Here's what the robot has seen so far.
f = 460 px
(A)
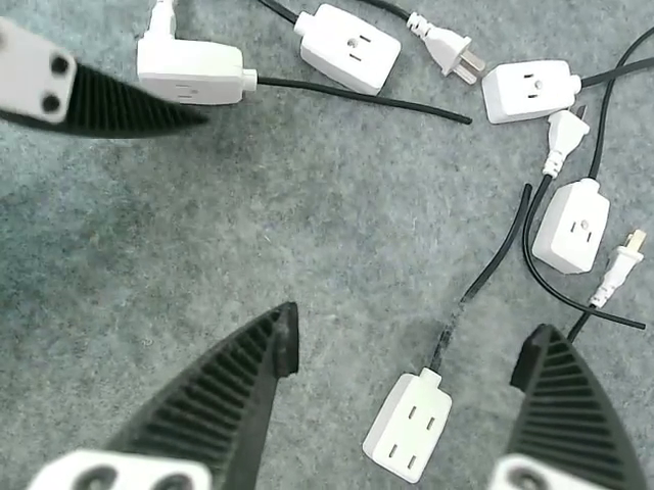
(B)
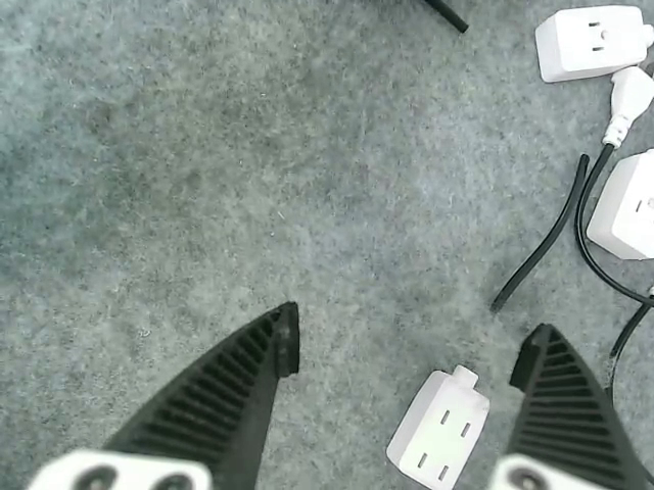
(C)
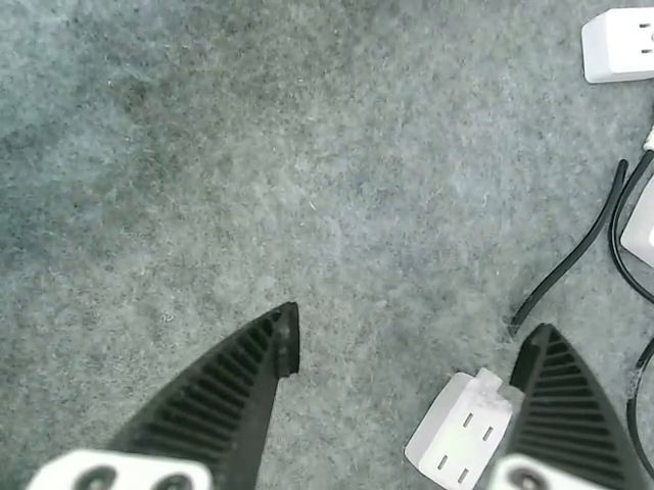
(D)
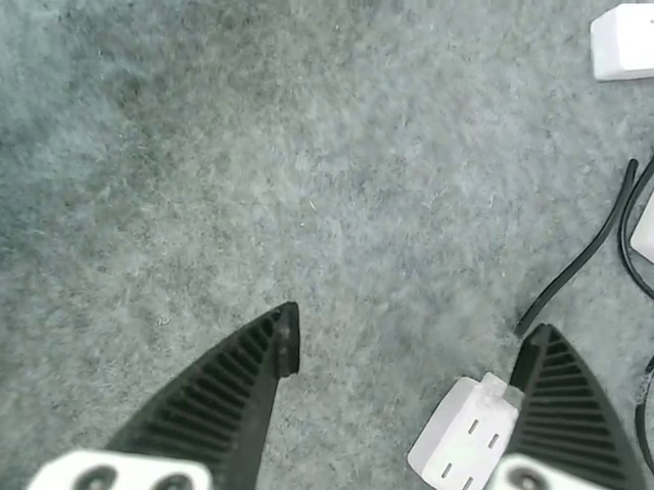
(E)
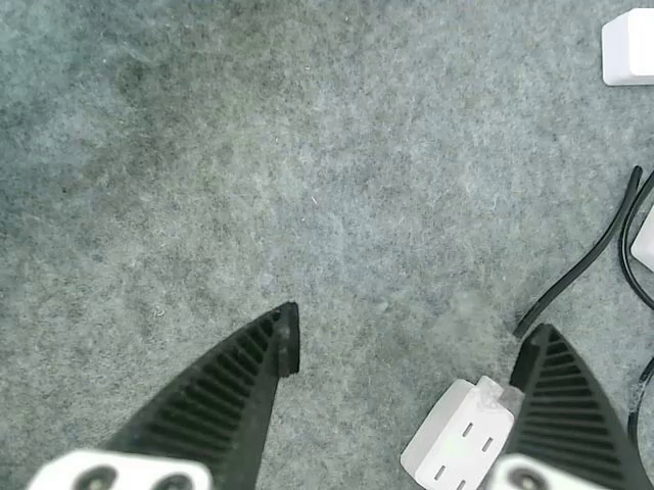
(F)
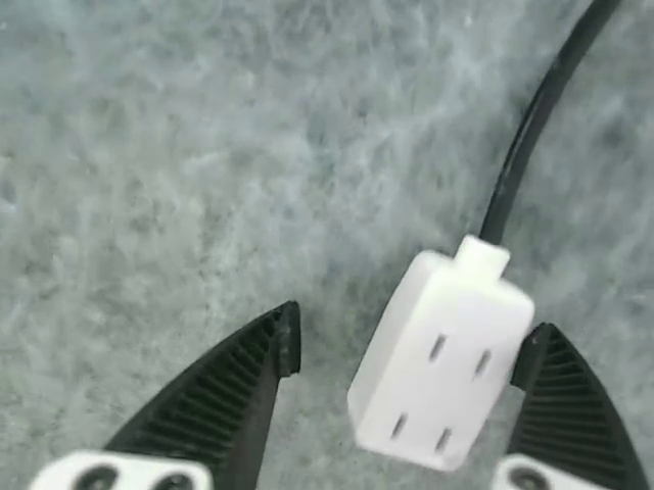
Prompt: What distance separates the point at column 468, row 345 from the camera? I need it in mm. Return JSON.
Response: {"estimate_mm": 111}

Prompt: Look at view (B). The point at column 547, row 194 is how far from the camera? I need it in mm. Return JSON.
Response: {"estimate_mm": 244}

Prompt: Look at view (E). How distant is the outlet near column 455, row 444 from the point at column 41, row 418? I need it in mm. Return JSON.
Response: {"estimate_mm": 175}

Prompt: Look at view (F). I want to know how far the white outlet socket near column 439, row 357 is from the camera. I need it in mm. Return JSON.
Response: {"estimate_mm": 111}

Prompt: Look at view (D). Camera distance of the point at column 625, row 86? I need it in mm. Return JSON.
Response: {"estimate_mm": 233}

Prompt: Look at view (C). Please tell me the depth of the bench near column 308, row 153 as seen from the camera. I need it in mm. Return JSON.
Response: {"estimate_mm": 214}

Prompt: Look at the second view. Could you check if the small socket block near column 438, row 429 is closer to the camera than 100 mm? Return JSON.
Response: {"estimate": false}

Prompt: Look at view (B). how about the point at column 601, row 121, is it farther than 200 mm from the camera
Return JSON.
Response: {"estimate": true}

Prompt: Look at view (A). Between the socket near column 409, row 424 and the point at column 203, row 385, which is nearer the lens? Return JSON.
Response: {"estimate": "point at column 203, row 385"}

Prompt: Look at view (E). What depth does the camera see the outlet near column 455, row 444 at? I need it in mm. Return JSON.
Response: {"estimate_mm": 203}

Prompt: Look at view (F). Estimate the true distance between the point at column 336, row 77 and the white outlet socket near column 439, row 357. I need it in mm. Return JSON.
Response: {"estimate_mm": 71}

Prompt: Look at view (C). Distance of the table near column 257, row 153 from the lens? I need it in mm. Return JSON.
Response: {"estimate_mm": 210}

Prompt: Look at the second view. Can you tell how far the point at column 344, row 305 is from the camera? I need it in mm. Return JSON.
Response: {"estimate_mm": 225}

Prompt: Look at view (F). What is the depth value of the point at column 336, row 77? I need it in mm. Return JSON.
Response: {"estimate_mm": 107}

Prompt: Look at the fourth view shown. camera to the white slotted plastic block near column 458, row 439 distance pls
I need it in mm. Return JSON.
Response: {"estimate_mm": 203}

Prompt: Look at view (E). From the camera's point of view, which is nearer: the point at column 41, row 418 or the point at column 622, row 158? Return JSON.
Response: {"estimate": "point at column 41, row 418"}

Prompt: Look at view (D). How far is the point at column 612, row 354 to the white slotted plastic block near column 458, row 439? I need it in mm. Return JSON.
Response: {"estimate_mm": 98}

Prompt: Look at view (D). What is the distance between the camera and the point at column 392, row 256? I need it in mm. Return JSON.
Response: {"estimate_mm": 215}

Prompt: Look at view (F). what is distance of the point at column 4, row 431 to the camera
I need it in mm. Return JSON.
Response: {"estimate_mm": 135}

